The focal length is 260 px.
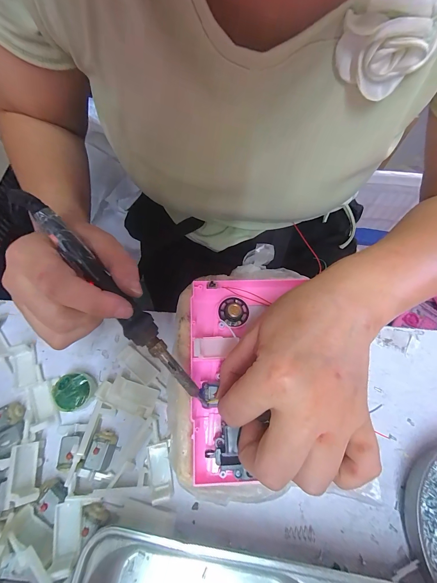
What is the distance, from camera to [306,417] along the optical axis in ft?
0.450

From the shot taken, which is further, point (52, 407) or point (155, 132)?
point (52, 407)

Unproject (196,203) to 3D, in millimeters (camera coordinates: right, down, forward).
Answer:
(-22, -88, 260)

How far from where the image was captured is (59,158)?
27.7cm

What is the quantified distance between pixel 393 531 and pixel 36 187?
441mm

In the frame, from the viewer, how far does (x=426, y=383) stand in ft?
0.876

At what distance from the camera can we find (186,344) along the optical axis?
0.233 meters

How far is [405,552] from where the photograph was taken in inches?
8.29

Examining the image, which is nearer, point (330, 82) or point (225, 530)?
point (330, 82)

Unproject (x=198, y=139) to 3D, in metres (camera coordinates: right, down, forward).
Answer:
(-0.016, -0.125, 0.215)

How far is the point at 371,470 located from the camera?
0.472ft

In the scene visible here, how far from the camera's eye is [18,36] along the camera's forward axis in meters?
0.206

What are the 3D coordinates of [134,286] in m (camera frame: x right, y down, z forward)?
(-0.060, -0.004, 0.187)

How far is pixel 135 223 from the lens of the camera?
456 mm

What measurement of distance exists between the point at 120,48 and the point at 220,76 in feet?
0.234

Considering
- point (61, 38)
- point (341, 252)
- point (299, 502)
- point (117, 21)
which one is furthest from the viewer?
point (341, 252)

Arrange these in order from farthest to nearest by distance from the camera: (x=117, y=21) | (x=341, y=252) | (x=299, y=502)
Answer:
1. (x=341, y=252)
2. (x=299, y=502)
3. (x=117, y=21)

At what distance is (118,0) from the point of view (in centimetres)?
15.9

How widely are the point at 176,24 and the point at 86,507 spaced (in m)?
0.343

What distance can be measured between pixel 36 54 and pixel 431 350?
1.529 feet

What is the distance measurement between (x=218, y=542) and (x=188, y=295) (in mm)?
201

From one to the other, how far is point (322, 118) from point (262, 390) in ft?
0.631

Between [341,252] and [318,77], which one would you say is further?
[341,252]
